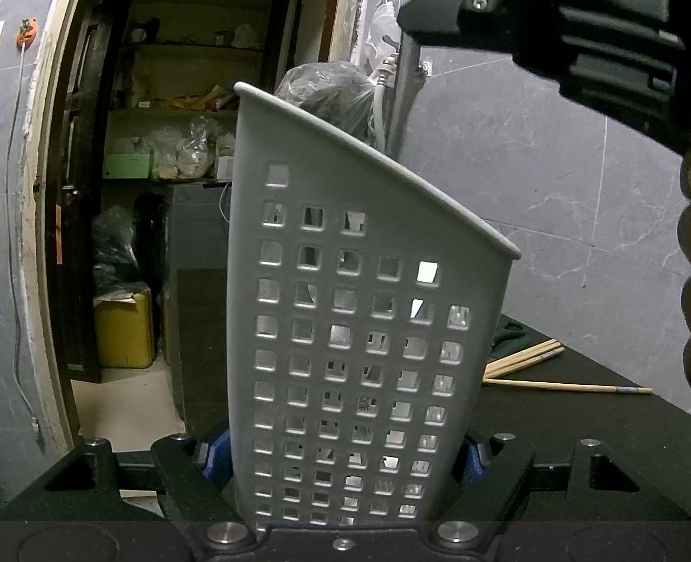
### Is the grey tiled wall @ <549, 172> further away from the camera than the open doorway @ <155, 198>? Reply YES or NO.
NO

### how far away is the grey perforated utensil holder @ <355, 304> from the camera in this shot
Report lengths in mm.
~91 millimetres

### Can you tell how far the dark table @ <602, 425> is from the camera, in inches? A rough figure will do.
~11 inches

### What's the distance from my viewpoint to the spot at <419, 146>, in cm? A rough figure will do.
~83 centimetres

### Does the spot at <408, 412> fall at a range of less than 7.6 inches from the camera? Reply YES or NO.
YES

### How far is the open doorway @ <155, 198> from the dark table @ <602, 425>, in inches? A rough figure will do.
~79 inches

